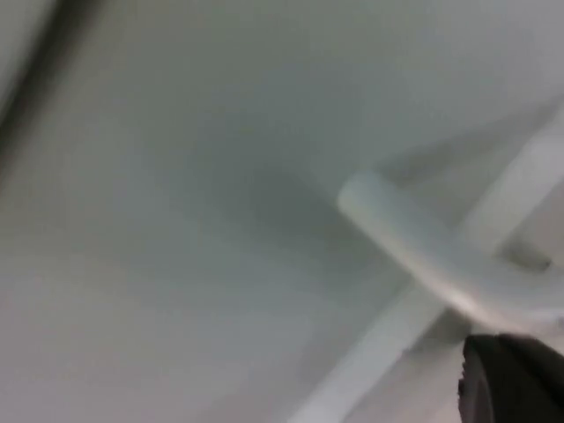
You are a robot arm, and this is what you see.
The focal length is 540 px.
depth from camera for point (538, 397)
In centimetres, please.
Approx. 8.9 cm.
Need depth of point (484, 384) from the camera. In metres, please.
Approx. 0.101 m.
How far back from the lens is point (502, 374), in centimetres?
Approx. 9.7 cm.
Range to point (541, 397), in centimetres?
Approx. 8.9 cm.
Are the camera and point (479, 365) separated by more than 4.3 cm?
Yes.
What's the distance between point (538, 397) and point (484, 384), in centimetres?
Approx. 1.3 cm.
